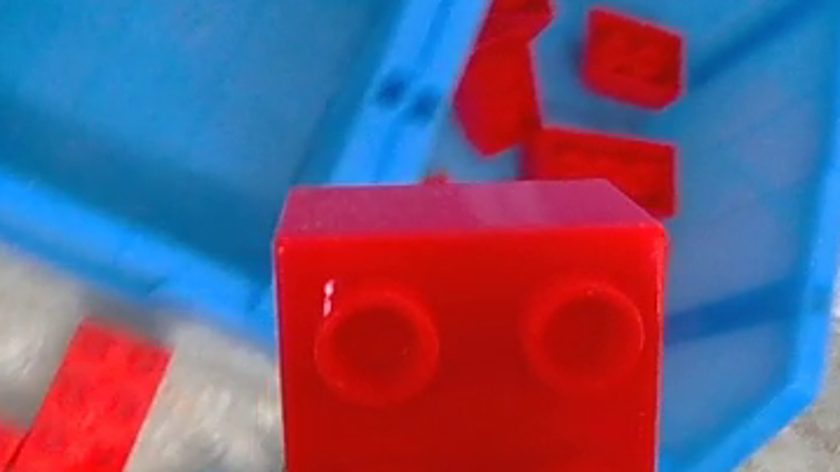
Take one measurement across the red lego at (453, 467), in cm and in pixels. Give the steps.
Actual span: about 2.9 cm
Opposite edges: (287, 467), (653, 467)
Apparent span = 653 - 287 = 366 px
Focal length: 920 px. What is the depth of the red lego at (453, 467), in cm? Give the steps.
Depth = focal length * actual span / apparent span = 920 * 2.9 / 366 = 7.3 cm
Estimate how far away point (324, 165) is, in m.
0.282
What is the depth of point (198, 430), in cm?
32.2
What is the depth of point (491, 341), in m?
0.071
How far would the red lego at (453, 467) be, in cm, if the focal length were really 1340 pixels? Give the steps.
Depth = focal length * actual span / apparent span = 1340 * 2.9 / 366 = 10.6 cm
